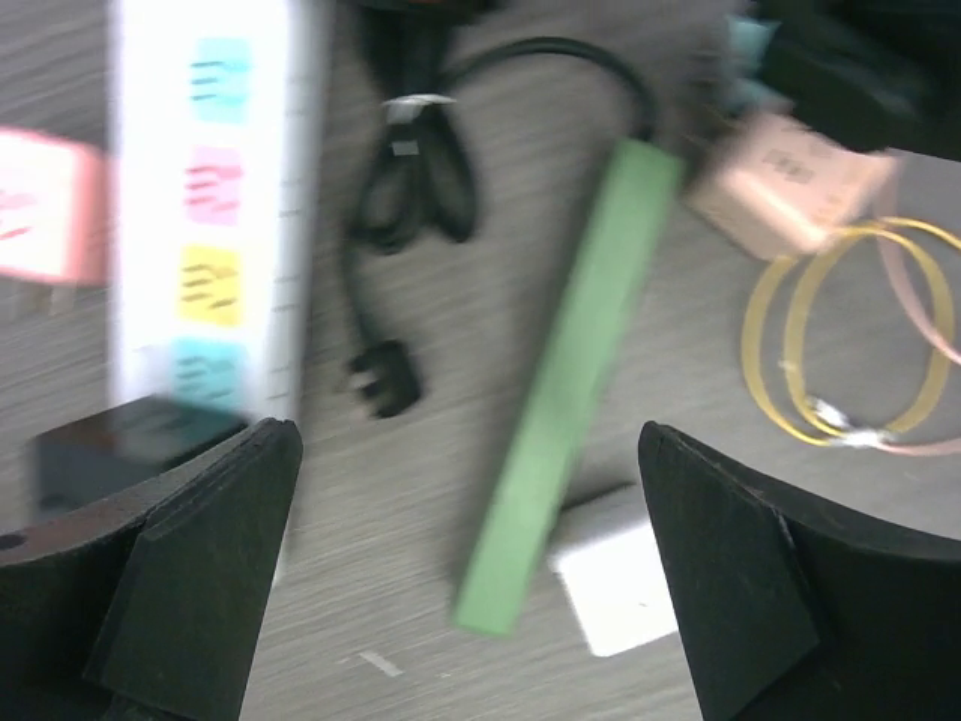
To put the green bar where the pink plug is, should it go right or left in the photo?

left

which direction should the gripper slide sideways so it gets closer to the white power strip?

left

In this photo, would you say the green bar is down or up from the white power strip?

down

